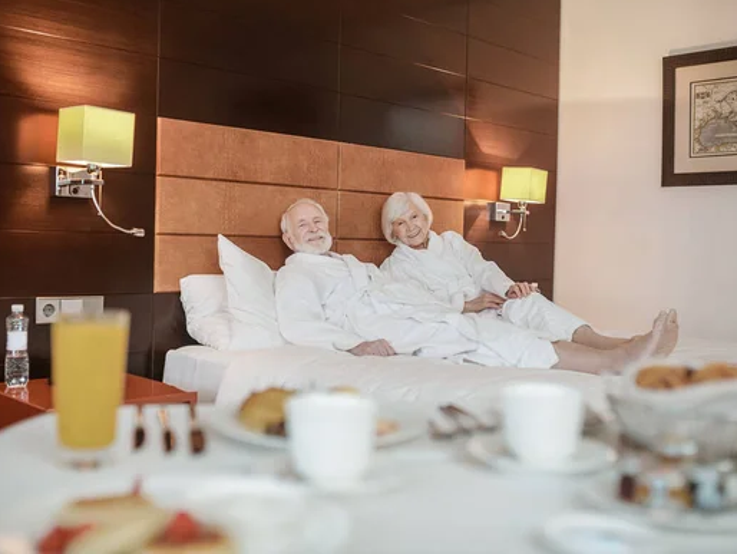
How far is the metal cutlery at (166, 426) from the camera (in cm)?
105.6
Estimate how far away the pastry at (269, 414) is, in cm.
108.3
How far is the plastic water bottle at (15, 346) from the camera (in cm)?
285.2
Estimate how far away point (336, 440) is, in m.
0.848
